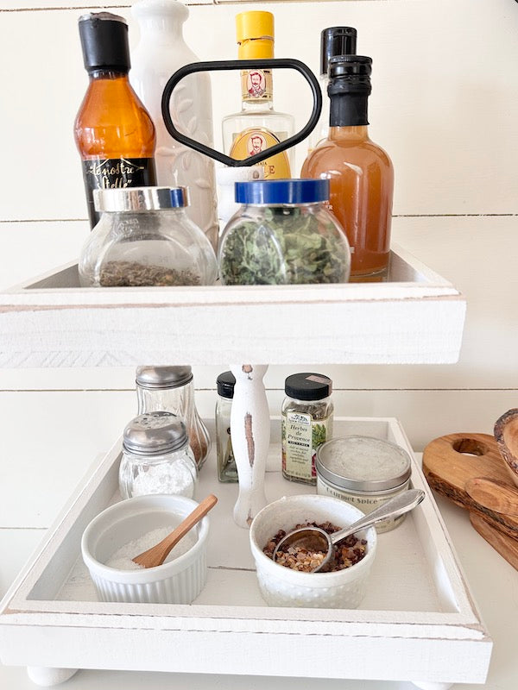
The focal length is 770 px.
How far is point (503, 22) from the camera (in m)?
0.71
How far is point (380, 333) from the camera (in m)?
0.45
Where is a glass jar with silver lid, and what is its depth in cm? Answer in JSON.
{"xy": [146, 241], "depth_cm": 50.5}
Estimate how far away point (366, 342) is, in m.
0.46
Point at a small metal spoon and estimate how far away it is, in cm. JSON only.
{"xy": [332, 539], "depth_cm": 56.6}
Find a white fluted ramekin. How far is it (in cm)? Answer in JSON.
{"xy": [132, 528], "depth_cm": 59.9}
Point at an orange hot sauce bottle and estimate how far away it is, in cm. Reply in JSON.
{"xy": [356, 167], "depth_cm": 55.6}
